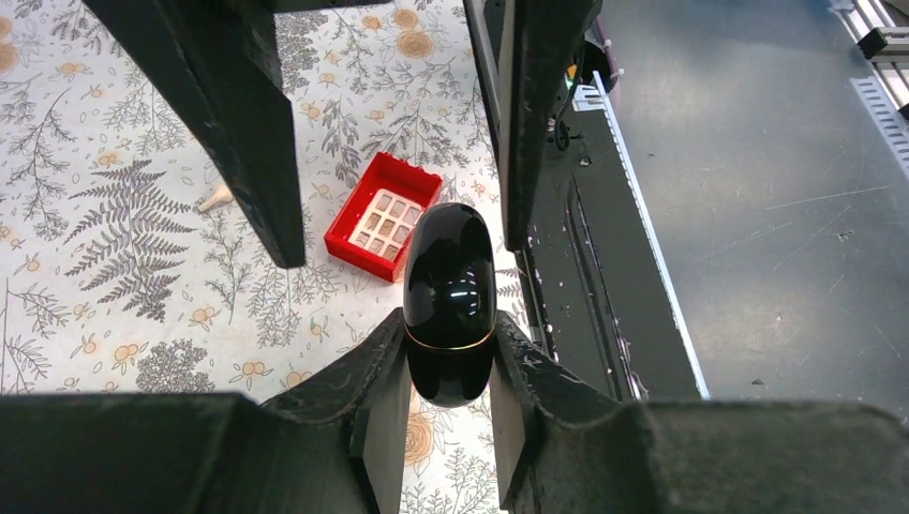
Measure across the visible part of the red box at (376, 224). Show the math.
Physical size ≈ 10.3 cm
Edge pixels: (357, 266), (406, 163)
Size in pixels = √((406 − 357)² + (266 − 163)²) = 114 px
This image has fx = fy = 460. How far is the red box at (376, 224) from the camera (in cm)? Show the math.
Distance = focal length × physical size ÷ size in pixels = 460 × 10.3 ÷ 114 = 41.6 cm
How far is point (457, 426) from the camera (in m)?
0.361
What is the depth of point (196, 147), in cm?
42.7
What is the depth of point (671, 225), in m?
0.455
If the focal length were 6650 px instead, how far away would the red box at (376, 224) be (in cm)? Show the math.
Distance = focal length × physical size ÷ size in pixels = 6650 × 10.3 ÷ 114 = 600.8 cm
